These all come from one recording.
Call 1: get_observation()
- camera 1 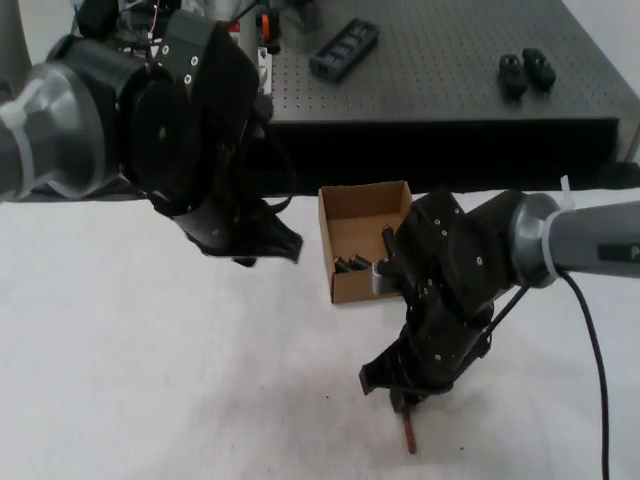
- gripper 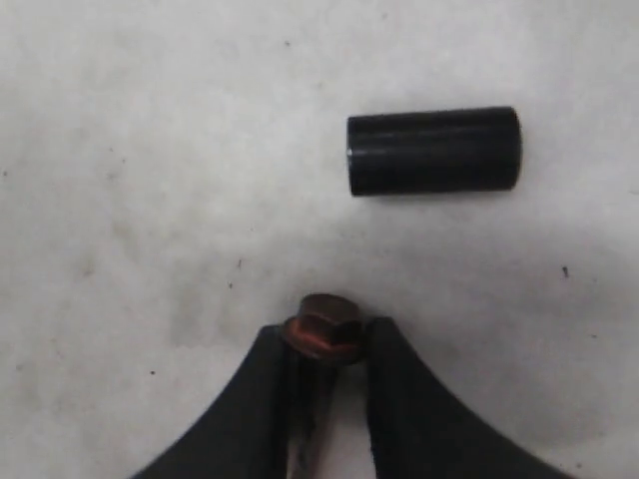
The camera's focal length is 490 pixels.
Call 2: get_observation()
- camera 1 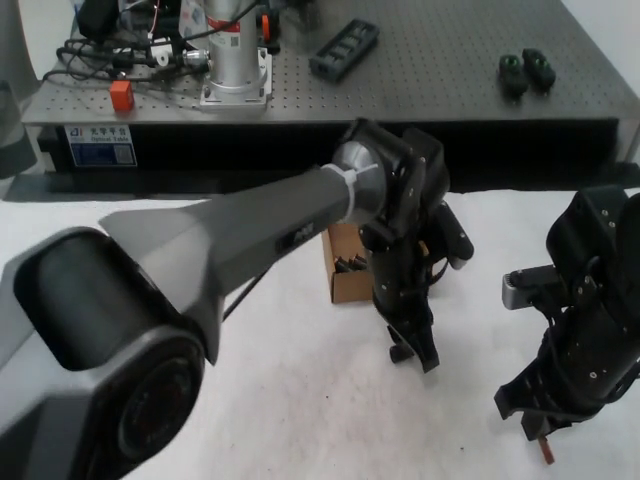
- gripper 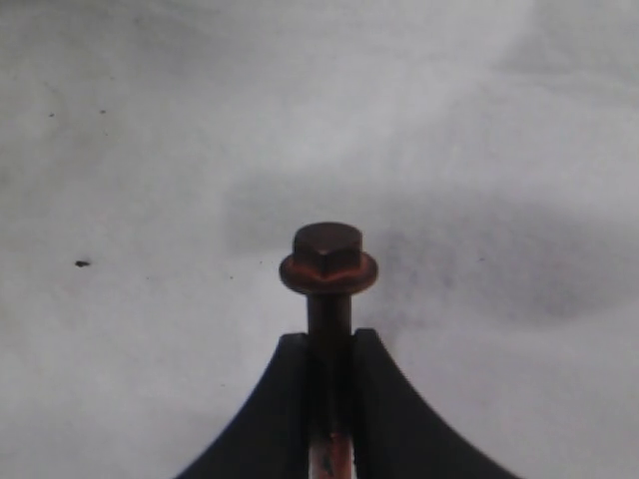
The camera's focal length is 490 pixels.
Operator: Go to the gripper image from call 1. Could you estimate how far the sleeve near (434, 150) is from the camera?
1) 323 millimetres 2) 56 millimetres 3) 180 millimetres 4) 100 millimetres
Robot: 4
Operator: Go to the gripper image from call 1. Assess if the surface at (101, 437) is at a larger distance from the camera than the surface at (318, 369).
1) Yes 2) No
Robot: 1
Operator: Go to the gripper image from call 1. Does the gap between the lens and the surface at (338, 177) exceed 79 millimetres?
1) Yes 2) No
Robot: 1
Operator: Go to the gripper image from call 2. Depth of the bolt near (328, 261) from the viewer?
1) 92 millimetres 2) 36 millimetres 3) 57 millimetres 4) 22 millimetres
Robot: 1
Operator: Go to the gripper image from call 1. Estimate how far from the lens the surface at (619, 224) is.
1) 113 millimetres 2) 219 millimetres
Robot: 1
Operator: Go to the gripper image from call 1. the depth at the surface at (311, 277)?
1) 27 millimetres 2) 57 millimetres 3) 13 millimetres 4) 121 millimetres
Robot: 4
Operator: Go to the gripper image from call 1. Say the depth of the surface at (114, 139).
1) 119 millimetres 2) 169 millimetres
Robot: 1
